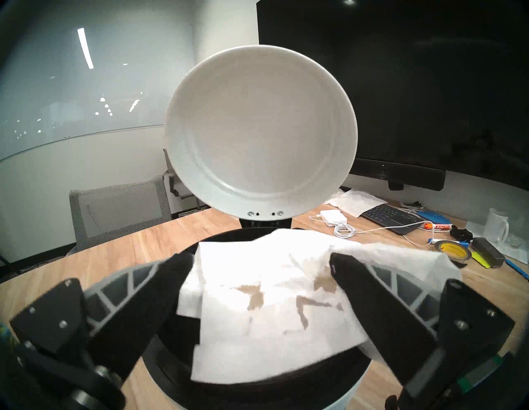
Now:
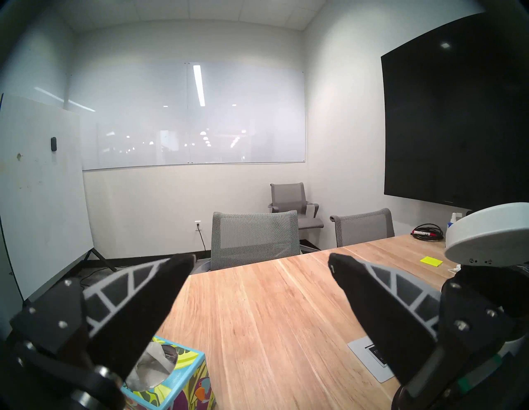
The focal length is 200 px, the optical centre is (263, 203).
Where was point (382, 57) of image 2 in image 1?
[257, 4]
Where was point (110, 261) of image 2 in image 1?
[13, 264]
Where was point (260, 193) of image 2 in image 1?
[156, 160]
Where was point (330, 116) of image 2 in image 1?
hidden
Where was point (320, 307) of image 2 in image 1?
hidden
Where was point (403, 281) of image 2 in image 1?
on the gripper
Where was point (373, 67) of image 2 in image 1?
[255, 18]
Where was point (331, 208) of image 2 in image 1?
hidden
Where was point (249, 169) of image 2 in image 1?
[137, 135]
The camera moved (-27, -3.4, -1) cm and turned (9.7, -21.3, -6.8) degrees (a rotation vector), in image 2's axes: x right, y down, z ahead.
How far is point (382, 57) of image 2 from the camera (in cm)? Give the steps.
Match in image 1: (257, 4)
Lens distortion: too large to triangulate
Estimated depth ≈ 115.0 cm
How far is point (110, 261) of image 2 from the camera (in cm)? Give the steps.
Match in image 1: (13, 264)
Lens distortion: too large to triangulate
Estimated depth ≈ 218.1 cm
